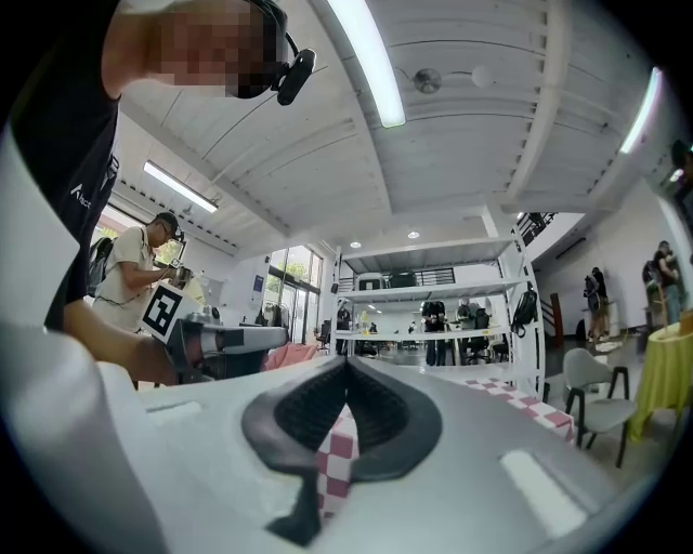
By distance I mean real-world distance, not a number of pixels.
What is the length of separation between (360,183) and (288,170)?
100.3 centimetres

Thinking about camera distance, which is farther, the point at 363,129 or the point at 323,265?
the point at 323,265

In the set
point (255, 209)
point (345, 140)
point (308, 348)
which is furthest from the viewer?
point (255, 209)

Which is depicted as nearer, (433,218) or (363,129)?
(363,129)

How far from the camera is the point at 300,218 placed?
9.606ft

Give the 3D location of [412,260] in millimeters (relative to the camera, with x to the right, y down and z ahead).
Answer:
(785, -192, 1959)

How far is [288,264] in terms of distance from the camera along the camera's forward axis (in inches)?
210.33

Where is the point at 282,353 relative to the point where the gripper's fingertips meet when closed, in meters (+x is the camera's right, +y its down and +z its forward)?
(-0.982, 1.101, 2.099)

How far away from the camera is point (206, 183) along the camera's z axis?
1.832 m

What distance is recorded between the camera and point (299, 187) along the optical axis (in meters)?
2.232

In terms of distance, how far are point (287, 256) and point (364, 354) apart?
4004 millimetres

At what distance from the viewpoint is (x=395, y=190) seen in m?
2.254

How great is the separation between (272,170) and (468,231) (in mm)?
3983

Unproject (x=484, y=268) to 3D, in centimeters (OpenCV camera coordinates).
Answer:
(350.4, -17.4, 353.5)

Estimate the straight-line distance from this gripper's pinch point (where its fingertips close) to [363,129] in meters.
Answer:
1.816

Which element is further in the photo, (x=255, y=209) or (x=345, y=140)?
(x=255, y=209)

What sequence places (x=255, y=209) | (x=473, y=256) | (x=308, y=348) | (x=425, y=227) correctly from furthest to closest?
(x=425, y=227) → (x=255, y=209) → (x=308, y=348) → (x=473, y=256)

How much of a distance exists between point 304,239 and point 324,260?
257.2 centimetres

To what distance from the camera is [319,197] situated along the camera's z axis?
2437 mm

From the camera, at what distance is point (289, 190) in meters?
2.280

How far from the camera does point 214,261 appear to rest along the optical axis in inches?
129.96

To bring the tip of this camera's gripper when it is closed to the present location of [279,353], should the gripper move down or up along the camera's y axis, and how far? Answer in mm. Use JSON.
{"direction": "down", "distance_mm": 1094}

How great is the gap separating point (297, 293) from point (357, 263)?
3936 millimetres

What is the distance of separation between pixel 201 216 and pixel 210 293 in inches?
66.09

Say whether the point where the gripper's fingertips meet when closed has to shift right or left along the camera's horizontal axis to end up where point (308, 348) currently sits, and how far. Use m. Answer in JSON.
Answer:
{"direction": "left", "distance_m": 0.563}

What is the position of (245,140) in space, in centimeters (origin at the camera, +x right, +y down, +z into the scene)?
(-119.0, -156.1, 137.9)

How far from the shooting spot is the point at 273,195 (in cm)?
234.5
